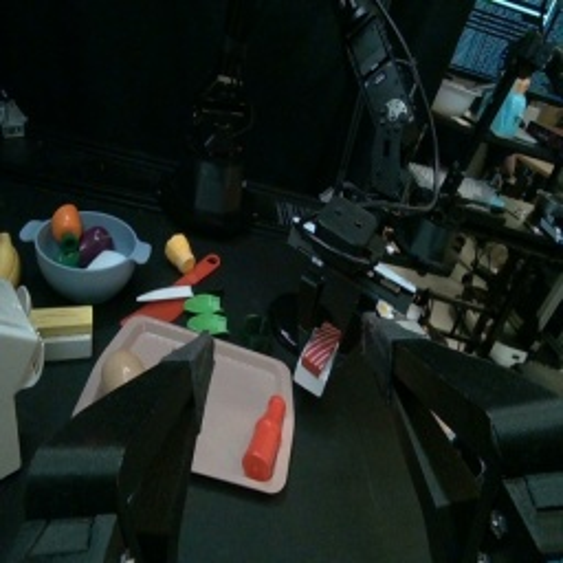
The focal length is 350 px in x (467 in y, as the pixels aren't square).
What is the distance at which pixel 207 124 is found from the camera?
611mm

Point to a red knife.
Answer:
(177, 282)

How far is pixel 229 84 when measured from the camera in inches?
23.62

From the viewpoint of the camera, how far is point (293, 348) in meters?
0.495

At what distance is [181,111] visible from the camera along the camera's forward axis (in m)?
0.818

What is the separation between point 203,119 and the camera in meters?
0.608

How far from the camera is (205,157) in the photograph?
62.8 centimetres

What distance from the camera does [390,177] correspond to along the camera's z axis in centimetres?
44.1
